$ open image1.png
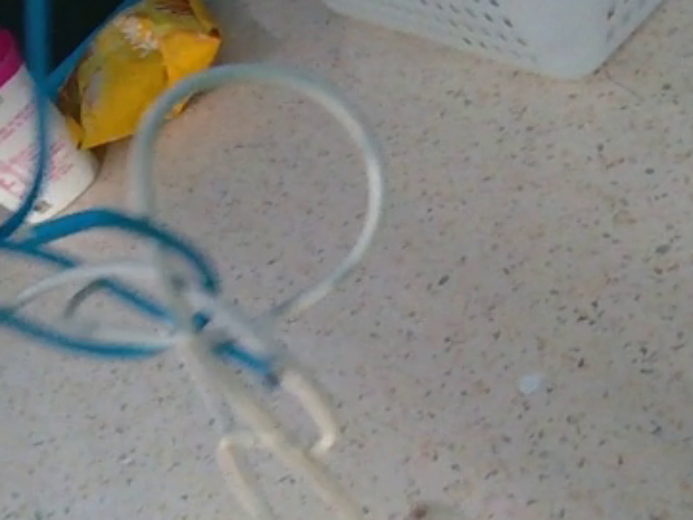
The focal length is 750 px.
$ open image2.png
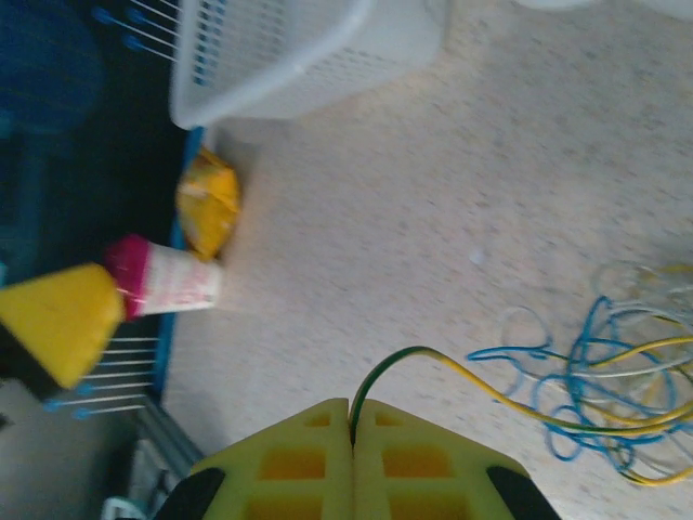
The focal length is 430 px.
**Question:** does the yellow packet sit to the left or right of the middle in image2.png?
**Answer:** left

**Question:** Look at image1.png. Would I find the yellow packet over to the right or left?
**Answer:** left

